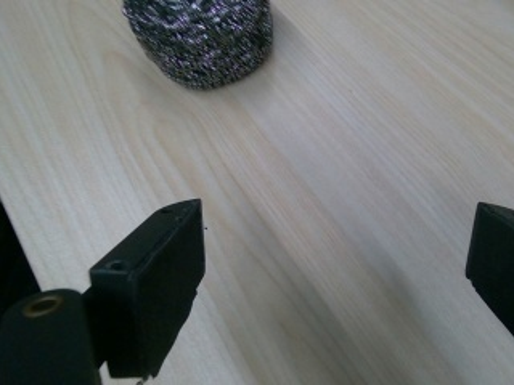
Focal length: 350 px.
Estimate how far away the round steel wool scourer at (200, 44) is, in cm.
14.5
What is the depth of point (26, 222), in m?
0.143
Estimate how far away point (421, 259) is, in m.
0.134
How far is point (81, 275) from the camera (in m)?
0.135
